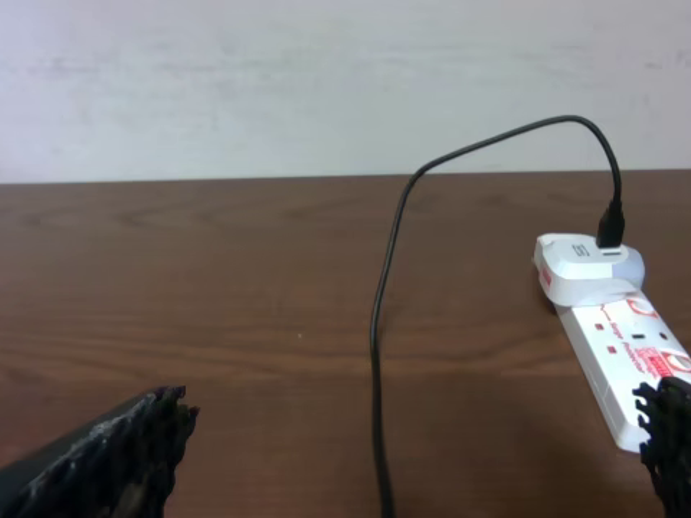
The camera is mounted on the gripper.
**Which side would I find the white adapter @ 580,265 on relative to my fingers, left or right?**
Right.

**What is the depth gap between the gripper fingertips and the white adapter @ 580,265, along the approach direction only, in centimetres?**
21.6 centimetres.

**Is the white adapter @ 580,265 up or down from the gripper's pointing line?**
Down.

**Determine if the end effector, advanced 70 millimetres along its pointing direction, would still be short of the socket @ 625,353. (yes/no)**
Yes.

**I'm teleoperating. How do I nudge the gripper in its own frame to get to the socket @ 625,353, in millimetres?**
136 millimetres to the right, 103 millimetres down, 166 millimetres forward.

